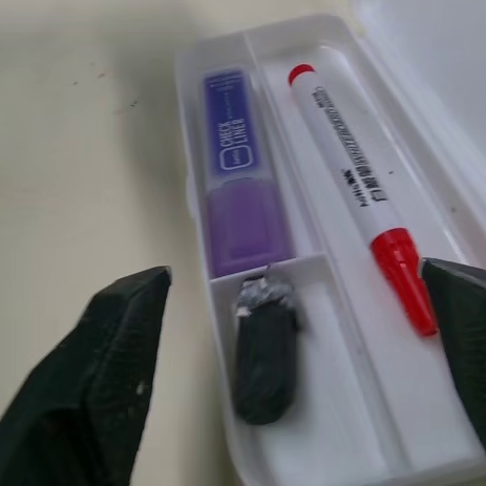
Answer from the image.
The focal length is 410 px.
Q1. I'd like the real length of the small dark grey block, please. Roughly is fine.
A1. 42 millimeters

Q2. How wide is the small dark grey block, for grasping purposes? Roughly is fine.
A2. 17 millimeters

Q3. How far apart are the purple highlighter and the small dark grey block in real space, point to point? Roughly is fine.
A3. 70 millimeters

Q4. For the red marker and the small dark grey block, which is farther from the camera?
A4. The red marker

